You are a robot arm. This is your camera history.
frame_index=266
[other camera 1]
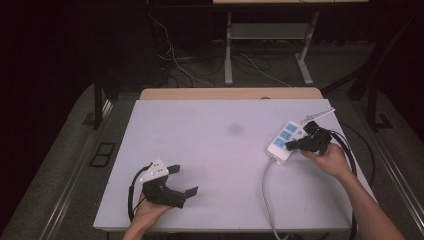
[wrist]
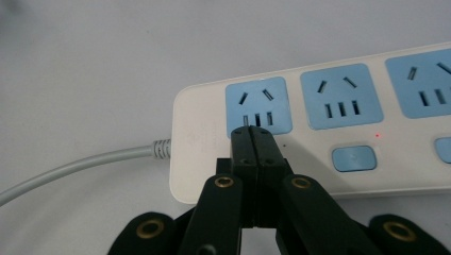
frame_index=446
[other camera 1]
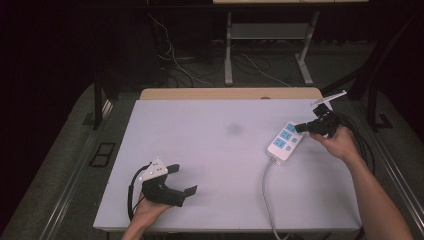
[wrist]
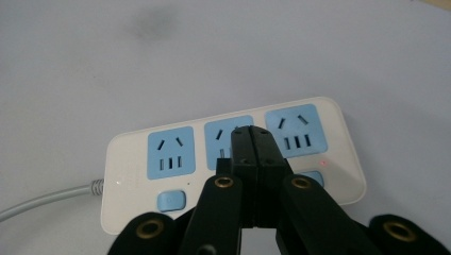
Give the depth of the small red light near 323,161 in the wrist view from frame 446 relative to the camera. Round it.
14cm
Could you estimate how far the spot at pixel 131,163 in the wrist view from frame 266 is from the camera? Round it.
17cm
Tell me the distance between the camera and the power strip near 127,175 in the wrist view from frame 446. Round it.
16cm
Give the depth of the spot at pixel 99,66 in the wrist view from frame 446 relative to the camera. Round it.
24cm
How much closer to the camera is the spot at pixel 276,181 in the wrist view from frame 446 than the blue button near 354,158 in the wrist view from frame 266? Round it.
3cm
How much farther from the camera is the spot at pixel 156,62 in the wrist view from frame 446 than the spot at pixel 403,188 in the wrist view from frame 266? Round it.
13cm
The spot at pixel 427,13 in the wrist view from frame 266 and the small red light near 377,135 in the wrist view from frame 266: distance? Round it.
11cm
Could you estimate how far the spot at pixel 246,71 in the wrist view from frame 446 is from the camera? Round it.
20cm
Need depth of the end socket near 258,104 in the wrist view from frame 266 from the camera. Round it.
13cm
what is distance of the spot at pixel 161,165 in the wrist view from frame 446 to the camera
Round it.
15cm
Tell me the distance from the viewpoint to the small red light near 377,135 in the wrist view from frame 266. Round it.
10cm
